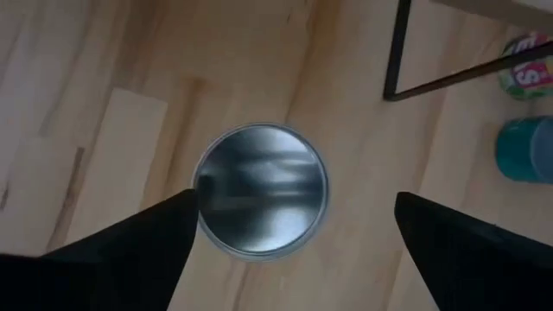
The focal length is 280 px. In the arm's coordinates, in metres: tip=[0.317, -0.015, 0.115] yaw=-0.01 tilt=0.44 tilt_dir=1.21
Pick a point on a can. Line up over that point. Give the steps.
Can: at (262, 190)
Where the gripper would land: (267, 190)
Offset right in the picture: about -0.014 m
Offset up in the picture: about 0.005 m
Picture right, in the arm's axes = (cos(yaw), sin(yaw)) = (cos(-0.01), sin(-0.01)) = (1.000, -0.010)
Picture up, in the arm's axes = (-sin(yaw), cos(yaw)) = (0.010, 1.000)
Move = offset right * picture right + offset up * picture up = -0.014 * (1.000, -0.010) + 0.005 * (0.010, 1.000) = (-0.014, 0.005) m
Target = tip + move = (0.317, -0.015) + (-0.014, 0.005) = (0.303, -0.010) m
Distance to move = sqrt((-0.014)^2 + 0.005^2) = 0.015 m
Lined up to begin with (within 0.02 m)? 0.015 < 0.02, so yes
